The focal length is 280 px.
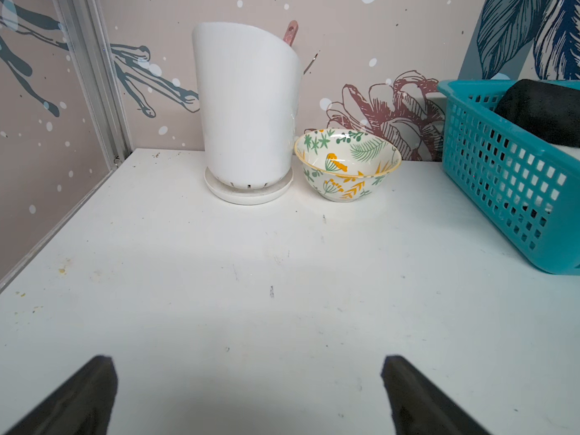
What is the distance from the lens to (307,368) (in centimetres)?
20.2

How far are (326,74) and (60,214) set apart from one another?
1.440 feet

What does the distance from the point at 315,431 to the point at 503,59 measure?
1.683 ft

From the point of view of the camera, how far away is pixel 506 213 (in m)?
0.32

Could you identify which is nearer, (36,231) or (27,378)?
(27,378)

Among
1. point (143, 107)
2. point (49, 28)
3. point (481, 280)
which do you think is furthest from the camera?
point (143, 107)

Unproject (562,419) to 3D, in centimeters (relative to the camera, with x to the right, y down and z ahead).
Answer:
(16.6, 11.6, 20.0)

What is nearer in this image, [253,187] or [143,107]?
[253,187]

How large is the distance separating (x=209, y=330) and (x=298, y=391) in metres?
0.08

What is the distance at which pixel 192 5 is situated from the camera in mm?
373

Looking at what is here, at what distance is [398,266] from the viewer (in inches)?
11.31

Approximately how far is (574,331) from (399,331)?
0.14 m

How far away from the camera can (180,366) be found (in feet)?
0.63

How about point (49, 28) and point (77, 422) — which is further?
point (49, 28)

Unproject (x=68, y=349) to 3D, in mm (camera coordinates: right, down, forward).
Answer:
(-167, 92, 190)

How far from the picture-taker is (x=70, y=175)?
372 mm

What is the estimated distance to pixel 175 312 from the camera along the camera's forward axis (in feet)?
0.73

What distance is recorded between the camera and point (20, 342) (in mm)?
188

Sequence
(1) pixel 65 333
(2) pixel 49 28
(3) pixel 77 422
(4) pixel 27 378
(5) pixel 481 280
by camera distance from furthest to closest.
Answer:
(2) pixel 49 28, (5) pixel 481 280, (1) pixel 65 333, (4) pixel 27 378, (3) pixel 77 422

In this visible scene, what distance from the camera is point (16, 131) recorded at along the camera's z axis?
0.28 metres

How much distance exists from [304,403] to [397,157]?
25.9 cm

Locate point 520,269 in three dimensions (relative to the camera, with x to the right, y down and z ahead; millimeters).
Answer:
(215, 46, 298)

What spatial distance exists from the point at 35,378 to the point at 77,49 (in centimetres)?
40.0
